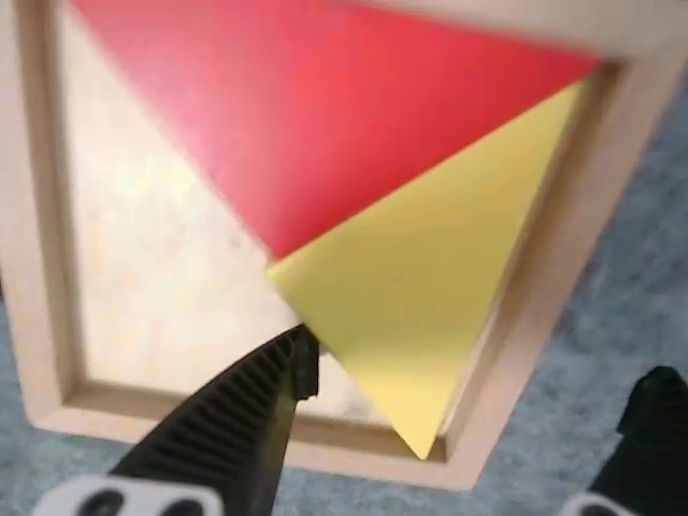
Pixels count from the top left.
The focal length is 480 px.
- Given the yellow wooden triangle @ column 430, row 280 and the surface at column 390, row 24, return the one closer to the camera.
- The surface at column 390, row 24 is closest.
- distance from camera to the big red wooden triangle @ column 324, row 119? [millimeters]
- It's 87 millimeters away.
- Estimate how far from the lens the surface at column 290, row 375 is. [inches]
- It's 4.2 inches away.
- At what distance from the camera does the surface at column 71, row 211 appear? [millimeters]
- Somewhere near 104 millimeters.
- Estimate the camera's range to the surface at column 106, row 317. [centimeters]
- That's 11.8 centimeters.
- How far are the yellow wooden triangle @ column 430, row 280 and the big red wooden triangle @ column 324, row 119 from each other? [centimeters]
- Just about 4.1 centimeters.
